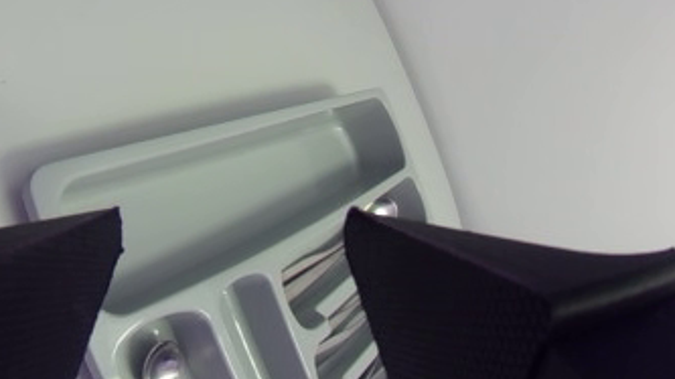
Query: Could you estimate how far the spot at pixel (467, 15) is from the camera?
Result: about 65.6 cm
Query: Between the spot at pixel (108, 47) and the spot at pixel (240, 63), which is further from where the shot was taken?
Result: the spot at pixel (240, 63)
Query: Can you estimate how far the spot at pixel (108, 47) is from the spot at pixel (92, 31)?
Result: about 1.6 cm
